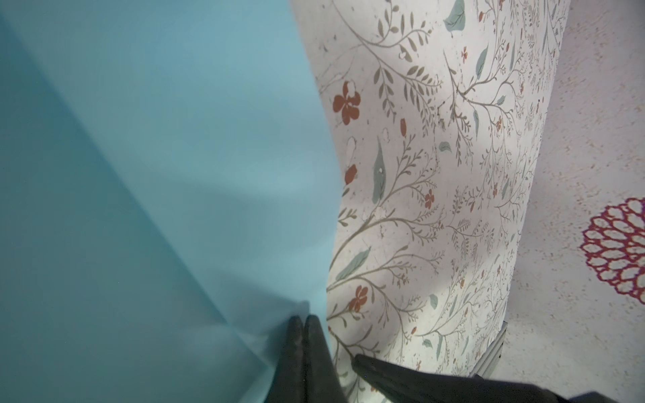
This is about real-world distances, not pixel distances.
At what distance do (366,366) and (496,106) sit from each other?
0.263 meters

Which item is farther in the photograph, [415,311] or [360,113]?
[415,311]

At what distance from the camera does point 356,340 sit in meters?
0.132

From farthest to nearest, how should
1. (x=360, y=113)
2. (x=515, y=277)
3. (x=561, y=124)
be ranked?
(x=515, y=277)
(x=561, y=124)
(x=360, y=113)

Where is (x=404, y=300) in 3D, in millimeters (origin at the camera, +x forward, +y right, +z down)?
(164, 74, 69)

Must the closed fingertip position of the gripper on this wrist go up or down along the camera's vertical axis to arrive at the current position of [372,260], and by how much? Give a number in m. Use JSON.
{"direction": "up", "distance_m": 0.018}

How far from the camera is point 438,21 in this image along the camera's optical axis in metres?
0.136

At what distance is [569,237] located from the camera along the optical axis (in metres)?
0.434

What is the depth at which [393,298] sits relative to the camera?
152 millimetres

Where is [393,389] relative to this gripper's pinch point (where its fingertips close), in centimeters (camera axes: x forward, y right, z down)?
(2.3, 4.8, 4.1)

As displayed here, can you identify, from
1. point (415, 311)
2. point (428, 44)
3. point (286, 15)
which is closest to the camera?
point (286, 15)

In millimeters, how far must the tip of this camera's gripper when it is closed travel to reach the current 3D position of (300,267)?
24

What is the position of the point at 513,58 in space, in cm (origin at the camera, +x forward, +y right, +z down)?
(24.0, 22.5, -14.1)

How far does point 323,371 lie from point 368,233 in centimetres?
7.1

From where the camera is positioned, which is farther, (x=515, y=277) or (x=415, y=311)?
(x=515, y=277)

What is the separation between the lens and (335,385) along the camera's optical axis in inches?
2.39

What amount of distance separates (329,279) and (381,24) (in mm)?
115

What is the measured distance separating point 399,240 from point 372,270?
30mm

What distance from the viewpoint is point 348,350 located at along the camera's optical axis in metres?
0.128

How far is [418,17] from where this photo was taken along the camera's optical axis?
0.123 meters

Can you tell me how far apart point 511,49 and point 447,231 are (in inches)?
7.69

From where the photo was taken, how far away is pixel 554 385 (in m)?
0.457

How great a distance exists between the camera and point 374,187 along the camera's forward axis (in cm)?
12.0

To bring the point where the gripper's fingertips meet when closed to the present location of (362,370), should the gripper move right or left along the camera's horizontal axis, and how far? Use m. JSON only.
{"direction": "right", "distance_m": 0.034}

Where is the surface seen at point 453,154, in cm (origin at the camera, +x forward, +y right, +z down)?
(17.9, 11.9, -3.4)

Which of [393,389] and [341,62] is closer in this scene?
[341,62]

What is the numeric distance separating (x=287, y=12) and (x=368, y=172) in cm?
7.2
